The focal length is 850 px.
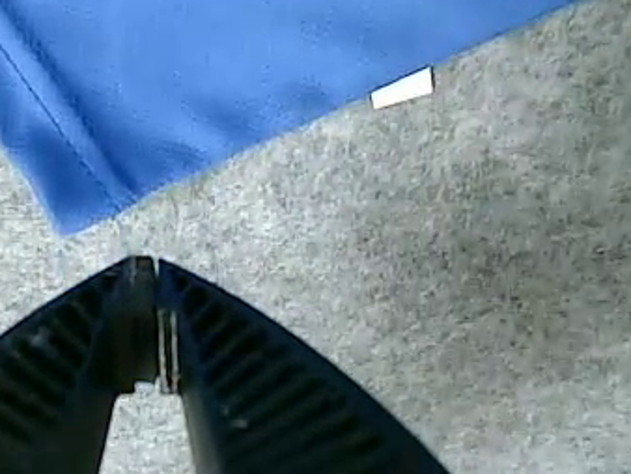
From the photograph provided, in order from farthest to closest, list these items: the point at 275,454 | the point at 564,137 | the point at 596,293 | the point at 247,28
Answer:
the point at 596,293 > the point at 564,137 > the point at 247,28 > the point at 275,454

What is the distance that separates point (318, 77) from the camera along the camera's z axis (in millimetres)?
191

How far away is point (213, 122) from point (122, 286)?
7.9 cm

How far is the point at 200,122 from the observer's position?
0.636ft

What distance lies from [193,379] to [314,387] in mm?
15

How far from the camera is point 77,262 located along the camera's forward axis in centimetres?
21.3

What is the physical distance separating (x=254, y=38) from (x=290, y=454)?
0.374ft

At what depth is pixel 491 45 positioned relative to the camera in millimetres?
193

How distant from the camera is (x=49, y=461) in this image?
0.088 metres

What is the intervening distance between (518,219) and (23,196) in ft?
0.400

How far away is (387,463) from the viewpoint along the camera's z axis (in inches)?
3.57

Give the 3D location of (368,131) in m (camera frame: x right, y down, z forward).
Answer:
(0.012, -0.025, 0.201)

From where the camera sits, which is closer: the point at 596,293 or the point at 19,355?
the point at 19,355

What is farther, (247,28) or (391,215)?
(391,215)

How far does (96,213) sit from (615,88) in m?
0.124

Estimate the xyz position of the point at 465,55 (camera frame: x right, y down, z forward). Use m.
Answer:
(0.033, -0.041, 0.194)

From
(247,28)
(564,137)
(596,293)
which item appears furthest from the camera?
(596,293)

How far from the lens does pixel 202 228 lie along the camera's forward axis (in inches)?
8.32

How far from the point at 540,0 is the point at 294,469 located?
0.131m

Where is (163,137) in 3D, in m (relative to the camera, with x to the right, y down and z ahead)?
(-0.035, -0.023, 0.195)

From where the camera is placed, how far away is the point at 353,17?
18.4 centimetres

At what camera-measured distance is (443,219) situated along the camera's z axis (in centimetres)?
21.8
